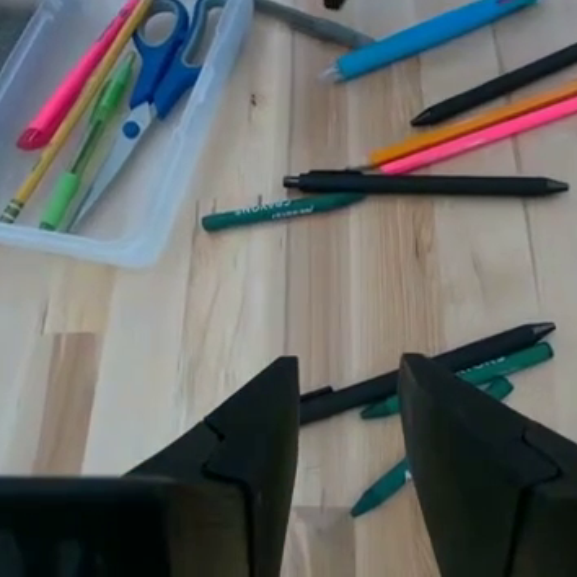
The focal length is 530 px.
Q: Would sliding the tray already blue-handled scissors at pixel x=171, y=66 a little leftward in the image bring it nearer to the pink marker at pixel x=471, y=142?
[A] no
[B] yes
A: [A]
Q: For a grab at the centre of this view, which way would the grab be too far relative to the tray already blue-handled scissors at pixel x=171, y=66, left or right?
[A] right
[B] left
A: [A]
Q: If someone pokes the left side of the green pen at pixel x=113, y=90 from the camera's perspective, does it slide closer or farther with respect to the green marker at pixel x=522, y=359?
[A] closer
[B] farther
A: [A]
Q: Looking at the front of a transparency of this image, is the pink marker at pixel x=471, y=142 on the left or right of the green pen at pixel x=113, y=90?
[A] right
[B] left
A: [A]
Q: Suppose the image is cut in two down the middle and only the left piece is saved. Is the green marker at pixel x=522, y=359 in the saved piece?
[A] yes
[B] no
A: [B]
